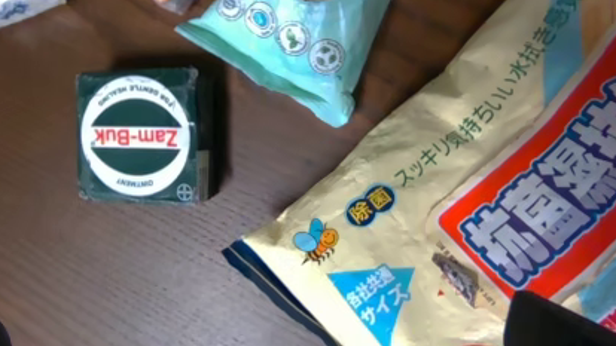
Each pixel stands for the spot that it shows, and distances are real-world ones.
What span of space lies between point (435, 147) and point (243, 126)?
0.091 m

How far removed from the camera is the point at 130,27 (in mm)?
236

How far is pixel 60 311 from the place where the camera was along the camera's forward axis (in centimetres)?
25.9

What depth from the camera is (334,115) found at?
0.692 ft

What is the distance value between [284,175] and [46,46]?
14.7 centimetres

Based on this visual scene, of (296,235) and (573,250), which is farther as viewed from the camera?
(296,235)

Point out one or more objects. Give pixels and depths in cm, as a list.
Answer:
- Zam-Buk box [142, 135]: 21.4 cm
- yellow-and-white pouch [546, 189]: 16.3 cm

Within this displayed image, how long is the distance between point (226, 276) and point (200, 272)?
0.015 m

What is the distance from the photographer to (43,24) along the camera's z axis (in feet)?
0.798

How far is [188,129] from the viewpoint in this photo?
210 mm

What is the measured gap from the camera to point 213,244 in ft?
0.790

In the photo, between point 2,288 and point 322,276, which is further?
point 2,288

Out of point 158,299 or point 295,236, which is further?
point 158,299

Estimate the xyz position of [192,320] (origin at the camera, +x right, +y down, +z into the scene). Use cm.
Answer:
(-6.0, 7.7, 24.7)

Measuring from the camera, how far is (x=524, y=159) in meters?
0.172

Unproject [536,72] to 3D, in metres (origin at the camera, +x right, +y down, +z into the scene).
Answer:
(0.078, -0.035, 0.177)

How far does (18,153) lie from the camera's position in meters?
0.253

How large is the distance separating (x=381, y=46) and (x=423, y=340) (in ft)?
0.408
